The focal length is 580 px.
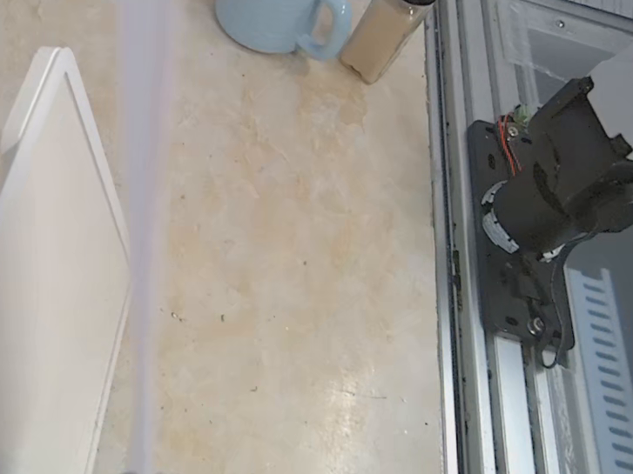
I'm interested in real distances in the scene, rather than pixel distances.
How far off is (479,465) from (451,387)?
50mm

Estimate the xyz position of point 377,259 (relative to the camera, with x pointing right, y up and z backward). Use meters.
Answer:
(0.042, -0.015, -0.514)

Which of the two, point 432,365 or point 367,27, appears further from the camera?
point 367,27

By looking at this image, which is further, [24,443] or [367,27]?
[367,27]

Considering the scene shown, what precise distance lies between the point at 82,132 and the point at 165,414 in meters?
0.202

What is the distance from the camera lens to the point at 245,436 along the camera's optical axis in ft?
1.346

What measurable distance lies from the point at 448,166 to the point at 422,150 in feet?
0.083

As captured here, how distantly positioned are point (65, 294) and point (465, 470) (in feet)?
1.036

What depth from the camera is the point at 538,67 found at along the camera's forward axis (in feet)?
2.253

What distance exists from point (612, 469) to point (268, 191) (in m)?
0.298

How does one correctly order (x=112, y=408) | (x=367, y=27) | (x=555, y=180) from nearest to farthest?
(x=112, y=408), (x=555, y=180), (x=367, y=27)

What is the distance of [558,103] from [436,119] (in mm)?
125

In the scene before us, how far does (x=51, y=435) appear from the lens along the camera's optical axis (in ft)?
0.900

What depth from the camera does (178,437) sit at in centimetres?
39.1

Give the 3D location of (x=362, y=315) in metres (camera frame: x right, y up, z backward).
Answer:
(0.028, -0.054, -0.487)

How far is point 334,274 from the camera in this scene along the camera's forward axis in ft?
1.612

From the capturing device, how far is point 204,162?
1.588 feet

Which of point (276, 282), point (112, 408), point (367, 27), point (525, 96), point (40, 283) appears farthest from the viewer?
point (525, 96)

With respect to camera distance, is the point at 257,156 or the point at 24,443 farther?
the point at 257,156

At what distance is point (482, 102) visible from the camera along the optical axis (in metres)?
0.632

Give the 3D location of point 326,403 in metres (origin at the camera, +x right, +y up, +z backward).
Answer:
(0.000, -0.107, -0.446)

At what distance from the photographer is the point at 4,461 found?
0.220m

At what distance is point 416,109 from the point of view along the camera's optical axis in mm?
603
